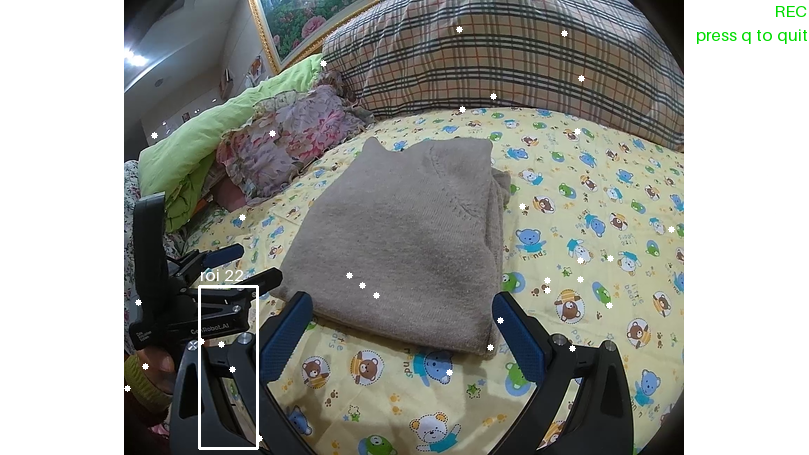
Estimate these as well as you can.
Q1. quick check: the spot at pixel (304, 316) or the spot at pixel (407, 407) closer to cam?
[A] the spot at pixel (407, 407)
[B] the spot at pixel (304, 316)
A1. [B]

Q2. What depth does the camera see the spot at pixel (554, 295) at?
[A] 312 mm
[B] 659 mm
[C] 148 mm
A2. [C]

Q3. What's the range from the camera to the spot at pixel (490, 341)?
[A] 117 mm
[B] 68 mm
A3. [A]

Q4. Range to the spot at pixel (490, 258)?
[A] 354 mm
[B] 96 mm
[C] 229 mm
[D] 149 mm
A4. [D]

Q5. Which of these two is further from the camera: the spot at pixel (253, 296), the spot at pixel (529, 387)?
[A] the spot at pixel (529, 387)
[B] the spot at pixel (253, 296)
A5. [B]

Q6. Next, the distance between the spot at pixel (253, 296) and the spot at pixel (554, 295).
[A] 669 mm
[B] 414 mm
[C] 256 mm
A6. [C]

